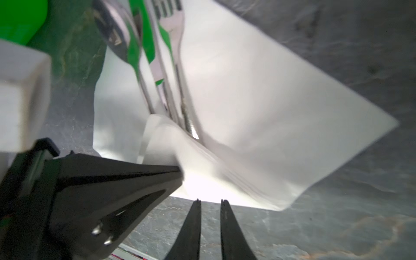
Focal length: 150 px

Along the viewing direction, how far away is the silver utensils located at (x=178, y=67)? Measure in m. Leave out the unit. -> 0.113
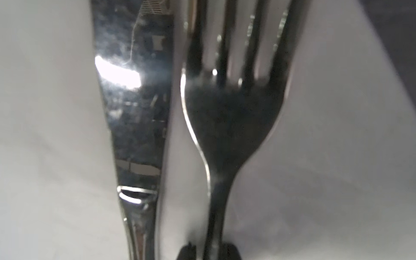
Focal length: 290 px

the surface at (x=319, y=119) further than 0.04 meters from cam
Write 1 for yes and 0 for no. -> 1
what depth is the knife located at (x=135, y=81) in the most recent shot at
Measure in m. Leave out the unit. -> 0.063
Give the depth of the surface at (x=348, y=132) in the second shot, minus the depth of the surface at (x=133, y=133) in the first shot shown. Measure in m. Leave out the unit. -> -0.087
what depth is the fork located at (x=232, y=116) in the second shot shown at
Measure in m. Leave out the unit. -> 0.066
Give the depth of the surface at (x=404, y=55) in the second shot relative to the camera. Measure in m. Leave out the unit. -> 0.057
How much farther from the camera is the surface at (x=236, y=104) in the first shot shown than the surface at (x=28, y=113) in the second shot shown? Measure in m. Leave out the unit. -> 0.030
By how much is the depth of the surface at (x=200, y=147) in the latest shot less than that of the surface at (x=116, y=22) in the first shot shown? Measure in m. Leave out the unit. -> 0.040
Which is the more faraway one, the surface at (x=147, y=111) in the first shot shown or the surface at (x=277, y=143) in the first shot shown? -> surface at (x=147, y=111) in the first shot shown
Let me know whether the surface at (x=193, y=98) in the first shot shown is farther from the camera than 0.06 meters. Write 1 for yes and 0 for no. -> 1
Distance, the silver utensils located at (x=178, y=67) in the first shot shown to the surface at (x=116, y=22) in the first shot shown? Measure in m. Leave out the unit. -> 0.057
